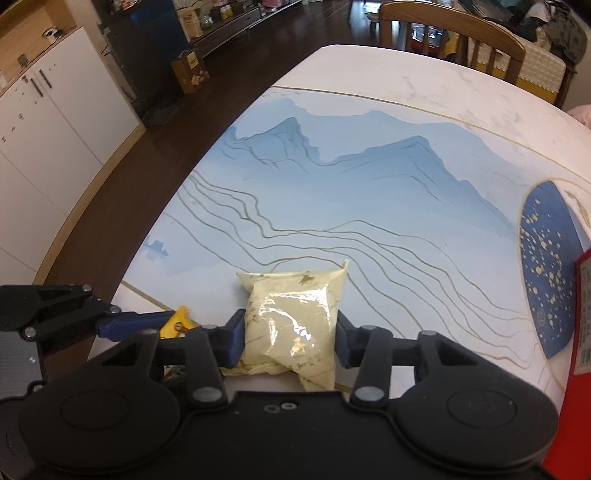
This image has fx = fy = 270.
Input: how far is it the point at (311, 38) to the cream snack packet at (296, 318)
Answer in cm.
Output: Roughly 283.8 cm.
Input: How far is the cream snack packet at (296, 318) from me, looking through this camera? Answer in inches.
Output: Roughly 5.0 in.
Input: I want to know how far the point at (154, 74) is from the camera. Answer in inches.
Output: It's roughly 59.2 in from the lens.
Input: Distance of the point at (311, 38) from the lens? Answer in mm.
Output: Looks like 2058 mm.
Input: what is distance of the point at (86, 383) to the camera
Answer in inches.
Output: Estimated at 1.9 in.
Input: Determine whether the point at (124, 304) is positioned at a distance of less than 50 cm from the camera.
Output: Yes
